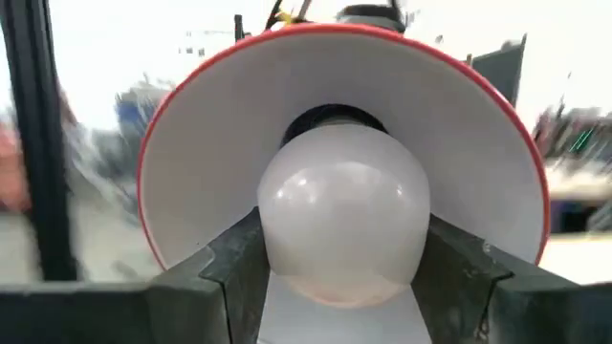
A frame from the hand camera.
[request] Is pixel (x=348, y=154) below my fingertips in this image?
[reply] no
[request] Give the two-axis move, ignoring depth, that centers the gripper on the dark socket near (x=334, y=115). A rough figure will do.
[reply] left: 0.00 m and up: 0.04 m
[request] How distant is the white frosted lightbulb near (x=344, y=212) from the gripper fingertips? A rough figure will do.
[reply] roughly 0.03 m
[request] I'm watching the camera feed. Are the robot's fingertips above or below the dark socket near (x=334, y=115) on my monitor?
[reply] below
